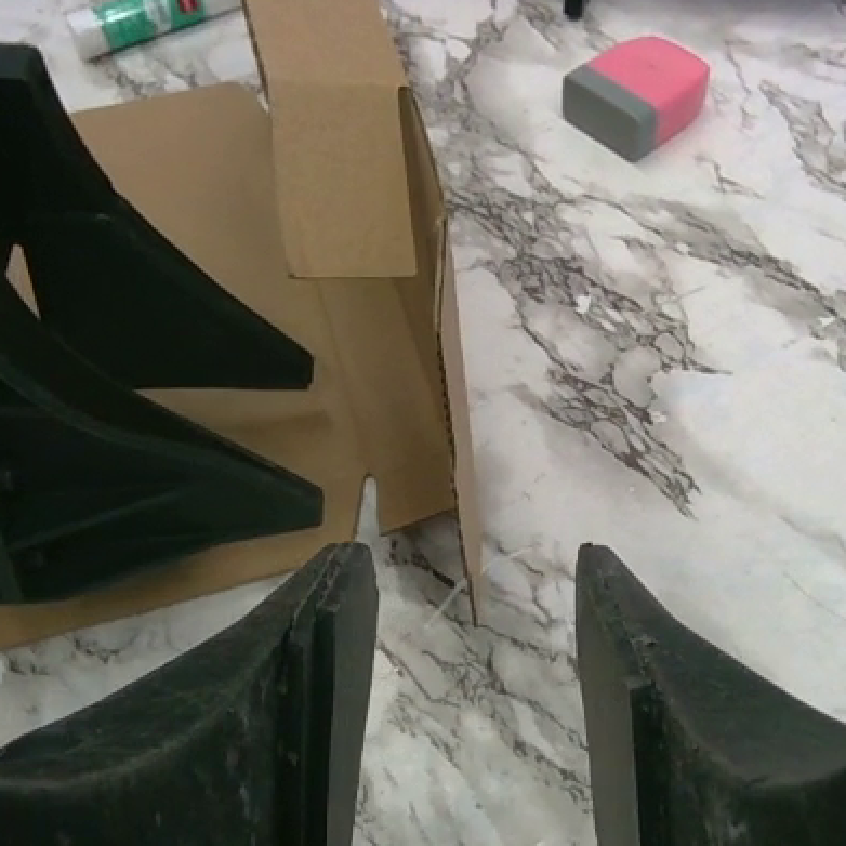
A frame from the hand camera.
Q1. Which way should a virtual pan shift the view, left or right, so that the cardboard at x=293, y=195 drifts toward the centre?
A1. left

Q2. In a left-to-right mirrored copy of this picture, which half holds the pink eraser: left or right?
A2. left

